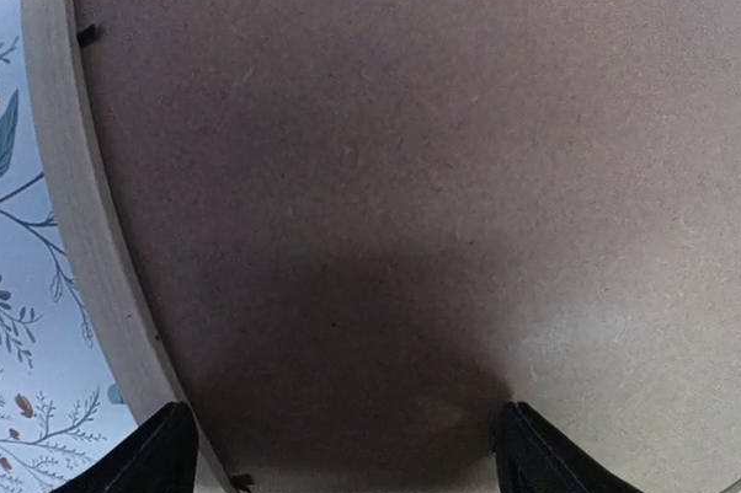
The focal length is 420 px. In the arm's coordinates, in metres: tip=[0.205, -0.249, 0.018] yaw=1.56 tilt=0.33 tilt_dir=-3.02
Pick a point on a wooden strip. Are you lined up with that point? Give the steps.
Wooden strip: pixel (80, 192)
Where the gripper would land: (347, 422)
Offset right in the picture ≈ -0.068 m
Offset up in the picture ≈ 0.058 m
Picture right, in the arm's axes = (cos(yaw), sin(yaw)) = (cos(1.56), sin(1.56)) = (0.011, 1.000)
Picture up, in the arm's axes = (-sin(yaw), cos(yaw)) = (-1.000, 0.011)
Move = offset right × picture right + offset up × picture up = -0.068 × (0.011, 1.000) + 0.058 × (-1.000, 0.011) = (-0.059, -0.067) m
Goal = tip + move = (0.205, -0.249) + (-0.059, -0.067) = (0.146, -0.316) m
Length of the move = √((-0.059)² + (-0.067)²) = 0.089 m
Lined up (within 0.02 m)? 0.089 ≥ 0.02, so no
